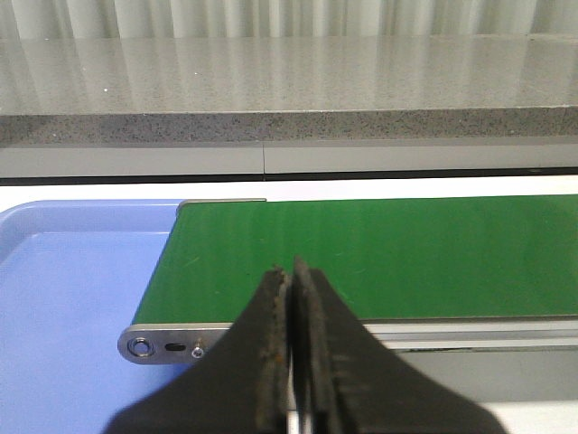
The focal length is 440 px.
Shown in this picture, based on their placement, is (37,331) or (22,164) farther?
(22,164)

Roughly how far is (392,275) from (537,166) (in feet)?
1.31

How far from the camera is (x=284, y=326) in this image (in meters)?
0.09

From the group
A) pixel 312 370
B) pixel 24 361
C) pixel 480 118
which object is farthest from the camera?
pixel 480 118

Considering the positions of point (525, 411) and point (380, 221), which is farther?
point (380, 221)

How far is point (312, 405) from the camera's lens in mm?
76

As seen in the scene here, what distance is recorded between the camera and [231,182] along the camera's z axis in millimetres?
596

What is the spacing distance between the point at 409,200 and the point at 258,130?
23.6 centimetres

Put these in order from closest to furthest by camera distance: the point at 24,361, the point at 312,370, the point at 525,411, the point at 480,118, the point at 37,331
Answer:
the point at 312,370 < the point at 525,411 < the point at 24,361 < the point at 37,331 < the point at 480,118

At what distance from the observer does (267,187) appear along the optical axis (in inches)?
22.04

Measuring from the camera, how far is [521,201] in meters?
0.38

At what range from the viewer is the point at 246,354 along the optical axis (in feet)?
0.24

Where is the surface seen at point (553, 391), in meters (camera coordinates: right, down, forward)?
(0.172, 0.127, 0.292)

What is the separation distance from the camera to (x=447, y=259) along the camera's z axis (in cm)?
31.1

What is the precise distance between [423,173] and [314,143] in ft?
0.50

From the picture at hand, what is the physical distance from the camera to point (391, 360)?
7.3 cm

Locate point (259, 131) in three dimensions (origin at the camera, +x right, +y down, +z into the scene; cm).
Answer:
(-3.8, -8.2, 55.4)

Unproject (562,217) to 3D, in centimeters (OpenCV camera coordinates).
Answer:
(21.6, 1.6, 35.4)

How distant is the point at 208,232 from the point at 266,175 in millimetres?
252

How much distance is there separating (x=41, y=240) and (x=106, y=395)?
0.23 meters

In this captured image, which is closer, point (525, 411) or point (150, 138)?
point (525, 411)

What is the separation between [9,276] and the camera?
409mm

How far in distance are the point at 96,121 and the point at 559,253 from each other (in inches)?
19.88
